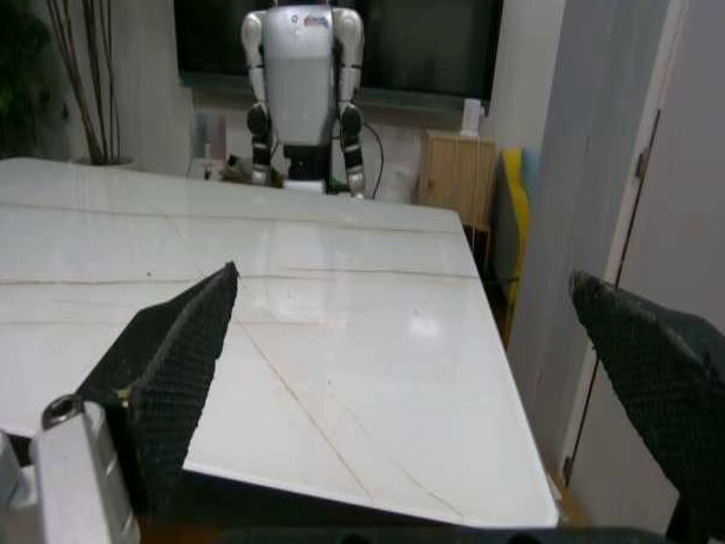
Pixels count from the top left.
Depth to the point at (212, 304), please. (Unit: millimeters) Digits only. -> 103
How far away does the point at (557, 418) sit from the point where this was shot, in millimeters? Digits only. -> 1216
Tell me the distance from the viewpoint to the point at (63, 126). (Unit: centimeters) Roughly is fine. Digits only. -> 269
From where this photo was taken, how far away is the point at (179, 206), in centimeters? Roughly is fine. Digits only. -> 84
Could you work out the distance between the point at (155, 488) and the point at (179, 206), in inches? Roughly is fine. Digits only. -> 34
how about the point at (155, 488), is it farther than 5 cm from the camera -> yes
